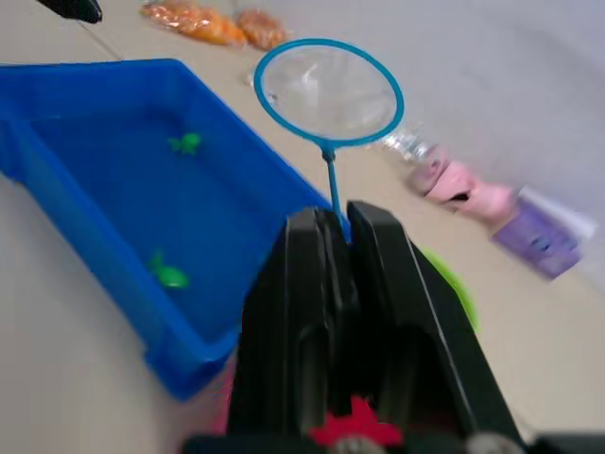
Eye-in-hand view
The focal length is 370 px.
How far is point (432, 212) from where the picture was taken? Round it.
approximately 56 centimetres
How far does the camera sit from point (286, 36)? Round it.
approximately 71 centimetres
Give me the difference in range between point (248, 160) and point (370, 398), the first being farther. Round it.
approximately 30 centimetres
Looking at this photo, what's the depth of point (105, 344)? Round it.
approximately 25 centimetres
